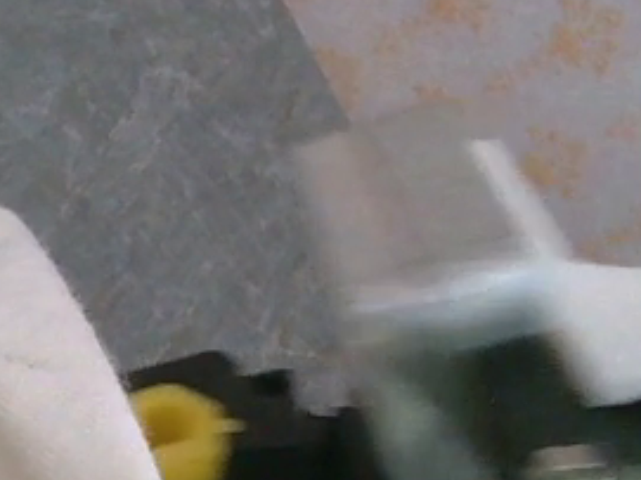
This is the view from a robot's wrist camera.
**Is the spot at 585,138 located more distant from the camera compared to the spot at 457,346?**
Yes

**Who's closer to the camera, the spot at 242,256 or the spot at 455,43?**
spot at 242,256

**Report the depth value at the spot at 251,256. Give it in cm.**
56.0

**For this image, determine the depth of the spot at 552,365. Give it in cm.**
10.5

